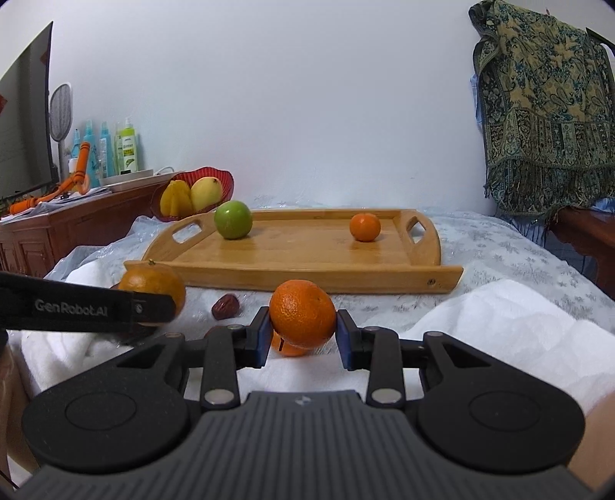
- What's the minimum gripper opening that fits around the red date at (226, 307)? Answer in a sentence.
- From the image, the width of the red date at (226, 307) is estimated at 28 millimeters.
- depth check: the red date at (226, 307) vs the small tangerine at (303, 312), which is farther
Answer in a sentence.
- Of the red date at (226, 307) and the small tangerine at (303, 312), the one with the larger depth is the red date.
